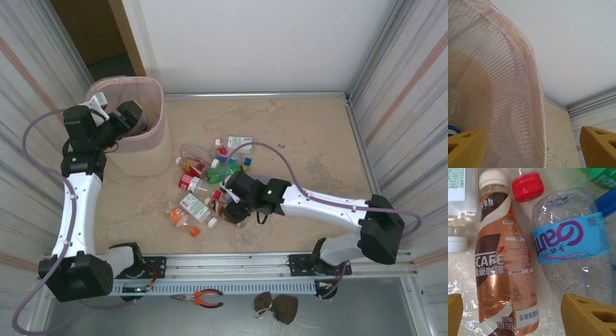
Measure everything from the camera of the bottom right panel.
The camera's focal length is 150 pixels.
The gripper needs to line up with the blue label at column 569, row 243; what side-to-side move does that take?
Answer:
right 2.0 inches
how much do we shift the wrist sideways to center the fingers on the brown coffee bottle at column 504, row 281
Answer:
left 0.3 inches
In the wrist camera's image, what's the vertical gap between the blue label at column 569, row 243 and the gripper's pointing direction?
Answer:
up 0.6 inches
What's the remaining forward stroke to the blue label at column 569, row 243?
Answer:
2.1 inches
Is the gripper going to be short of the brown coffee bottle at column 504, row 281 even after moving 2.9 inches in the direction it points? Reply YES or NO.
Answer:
NO
